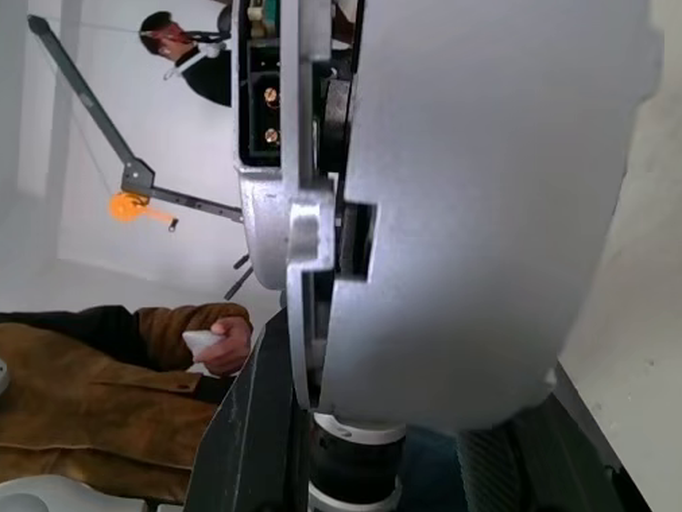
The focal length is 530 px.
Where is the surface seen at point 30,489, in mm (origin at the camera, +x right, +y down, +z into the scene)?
(-171, 129, 289)

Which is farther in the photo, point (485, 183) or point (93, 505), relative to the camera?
point (93, 505)

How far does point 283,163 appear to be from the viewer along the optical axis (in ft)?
0.199

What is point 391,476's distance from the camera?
26.5 cm

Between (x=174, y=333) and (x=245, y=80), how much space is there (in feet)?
2.687

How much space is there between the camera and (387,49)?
53mm

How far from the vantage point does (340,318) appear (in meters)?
0.061

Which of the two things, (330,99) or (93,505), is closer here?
(330,99)

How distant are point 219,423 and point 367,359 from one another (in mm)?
20

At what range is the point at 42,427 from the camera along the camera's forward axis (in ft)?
1.948

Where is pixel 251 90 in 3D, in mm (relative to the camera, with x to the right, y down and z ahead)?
(-13, -24, 77)

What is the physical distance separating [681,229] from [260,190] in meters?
0.228

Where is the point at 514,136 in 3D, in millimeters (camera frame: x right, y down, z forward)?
(18, -12, 56)

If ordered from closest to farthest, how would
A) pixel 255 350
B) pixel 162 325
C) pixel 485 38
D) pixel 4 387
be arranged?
pixel 485 38 → pixel 255 350 → pixel 4 387 → pixel 162 325

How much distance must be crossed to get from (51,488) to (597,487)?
0.316 meters

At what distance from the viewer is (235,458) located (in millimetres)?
63

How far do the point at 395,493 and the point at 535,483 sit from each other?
9.14 inches

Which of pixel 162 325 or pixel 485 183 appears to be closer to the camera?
pixel 485 183

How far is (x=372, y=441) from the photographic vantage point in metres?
0.249

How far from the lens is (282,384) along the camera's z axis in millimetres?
70

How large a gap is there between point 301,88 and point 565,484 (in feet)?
0.178

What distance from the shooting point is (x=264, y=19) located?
75mm

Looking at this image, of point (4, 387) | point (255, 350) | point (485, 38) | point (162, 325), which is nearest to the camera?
point (485, 38)
